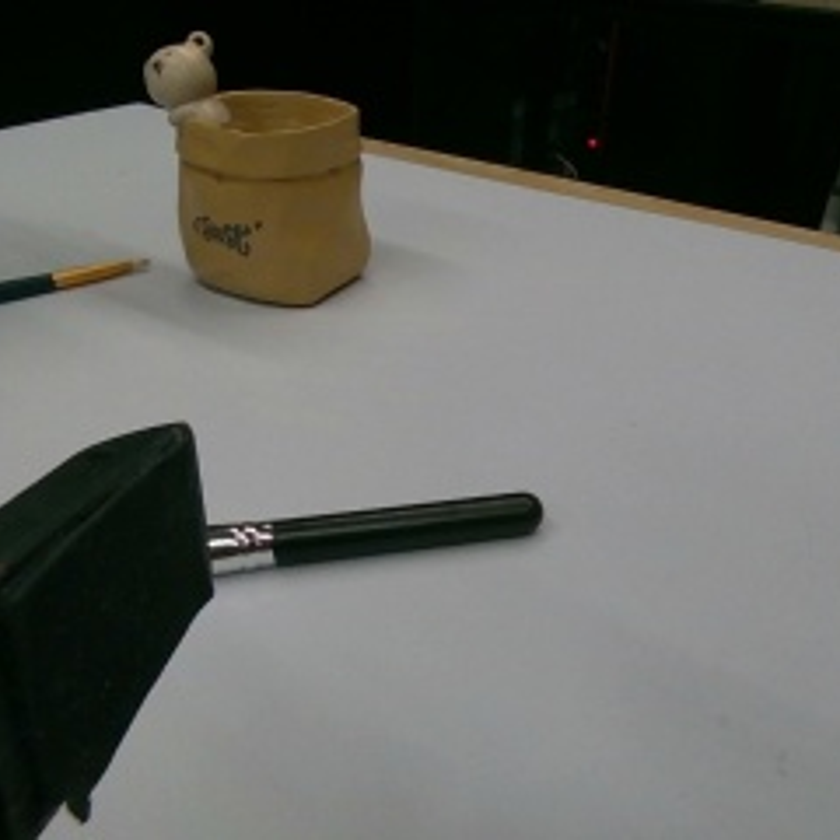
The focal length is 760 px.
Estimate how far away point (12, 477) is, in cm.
23.5
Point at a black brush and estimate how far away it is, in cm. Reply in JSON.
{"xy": [372, 526], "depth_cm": 20.6}
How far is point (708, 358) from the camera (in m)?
0.313
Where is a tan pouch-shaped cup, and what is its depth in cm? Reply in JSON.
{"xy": [271, 194], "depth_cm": 31.0}
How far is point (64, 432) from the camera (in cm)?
25.5
